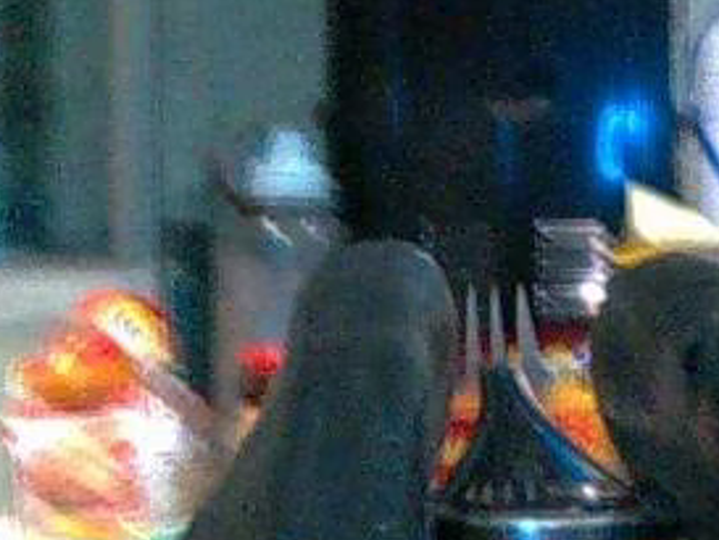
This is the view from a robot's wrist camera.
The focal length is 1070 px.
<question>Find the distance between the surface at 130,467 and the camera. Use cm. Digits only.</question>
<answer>62.4</answer>
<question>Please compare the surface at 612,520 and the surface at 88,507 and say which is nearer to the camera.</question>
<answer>surface at 612,520</answer>
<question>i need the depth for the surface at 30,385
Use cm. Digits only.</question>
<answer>64.5</answer>
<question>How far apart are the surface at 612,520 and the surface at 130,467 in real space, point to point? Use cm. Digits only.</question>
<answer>57.0</answer>
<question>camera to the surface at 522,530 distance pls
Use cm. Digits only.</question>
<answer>8.0</answer>
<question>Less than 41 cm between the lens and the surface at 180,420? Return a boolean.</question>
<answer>false</answer>
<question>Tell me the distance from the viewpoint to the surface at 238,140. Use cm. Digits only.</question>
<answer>74.6</answer>
